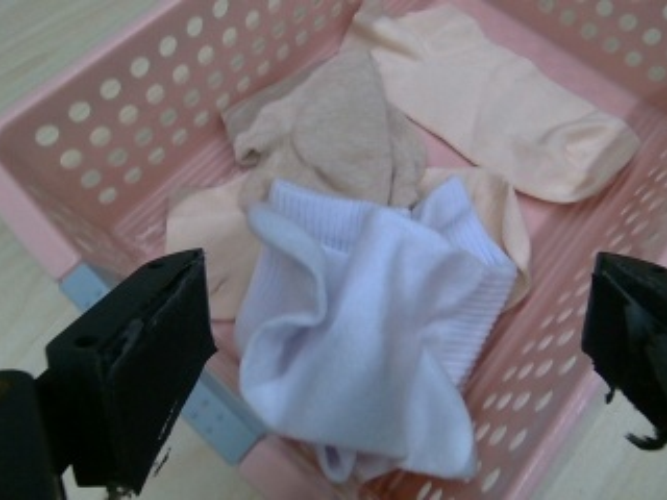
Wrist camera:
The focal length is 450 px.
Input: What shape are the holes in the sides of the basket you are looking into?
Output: Round or oval
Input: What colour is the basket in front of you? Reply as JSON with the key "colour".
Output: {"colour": "pink"}
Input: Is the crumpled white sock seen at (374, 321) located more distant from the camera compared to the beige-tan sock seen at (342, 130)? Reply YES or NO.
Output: NO
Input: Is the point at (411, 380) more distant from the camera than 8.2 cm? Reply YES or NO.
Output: YES
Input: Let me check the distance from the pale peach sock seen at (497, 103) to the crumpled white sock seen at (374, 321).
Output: That's roughly 17.8 cm.
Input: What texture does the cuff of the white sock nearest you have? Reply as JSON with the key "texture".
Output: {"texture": "ribbed"}
